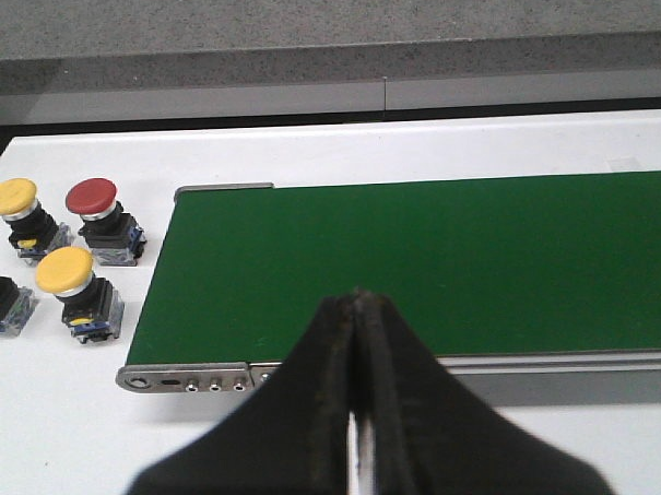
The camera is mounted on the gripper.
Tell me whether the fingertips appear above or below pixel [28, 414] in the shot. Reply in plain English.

The fingertips appear above pixel [28, 414] in the shot.

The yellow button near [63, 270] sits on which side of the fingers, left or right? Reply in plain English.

Left for the yellow button near [63, 270].

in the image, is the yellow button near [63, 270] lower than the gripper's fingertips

Nope.

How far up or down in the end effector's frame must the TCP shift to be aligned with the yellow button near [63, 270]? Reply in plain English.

You'd move 0.095 m down.

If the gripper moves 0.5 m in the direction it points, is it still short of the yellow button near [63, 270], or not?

nope

